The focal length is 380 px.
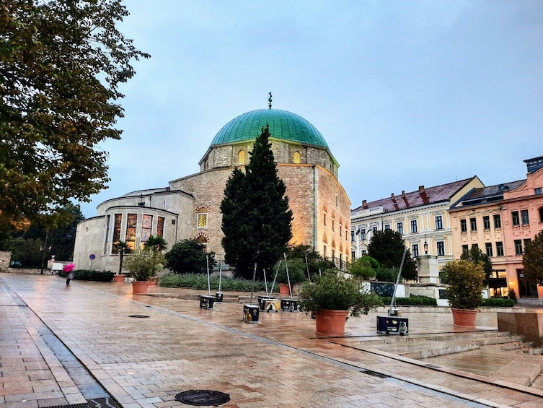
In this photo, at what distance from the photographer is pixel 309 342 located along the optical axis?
7.59 metres

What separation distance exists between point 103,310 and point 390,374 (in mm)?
9253

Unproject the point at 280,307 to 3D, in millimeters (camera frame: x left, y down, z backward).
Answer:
(-342, 4096, -15091)

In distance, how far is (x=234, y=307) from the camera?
15077mm

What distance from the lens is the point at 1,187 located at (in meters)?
5.43

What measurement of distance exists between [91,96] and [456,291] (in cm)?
1167

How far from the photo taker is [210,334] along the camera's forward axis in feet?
26.3

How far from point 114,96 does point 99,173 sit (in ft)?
7.22

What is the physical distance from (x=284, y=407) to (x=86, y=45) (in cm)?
774

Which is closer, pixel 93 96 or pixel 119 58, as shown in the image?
pixel 93 96

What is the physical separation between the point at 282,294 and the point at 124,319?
43.1ft

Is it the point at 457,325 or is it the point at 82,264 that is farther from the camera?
the point at 82,264

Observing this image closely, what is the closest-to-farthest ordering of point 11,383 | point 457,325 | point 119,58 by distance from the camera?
point 11,383
point 119,58
point 457,325

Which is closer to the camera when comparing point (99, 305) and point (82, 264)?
point (99, 305)

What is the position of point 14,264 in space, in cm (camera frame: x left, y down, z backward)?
(3757, 887, -5639)

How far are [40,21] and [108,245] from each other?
1202 inches

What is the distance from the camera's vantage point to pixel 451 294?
1243 cm

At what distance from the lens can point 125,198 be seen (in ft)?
135

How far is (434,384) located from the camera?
4887mm

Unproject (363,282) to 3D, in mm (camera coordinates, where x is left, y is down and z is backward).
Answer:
(-4793, 4082, -19830)

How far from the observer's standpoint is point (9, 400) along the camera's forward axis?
140 inches

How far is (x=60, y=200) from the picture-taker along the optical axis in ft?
24.9

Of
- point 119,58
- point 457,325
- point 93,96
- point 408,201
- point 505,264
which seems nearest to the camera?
point 93,96
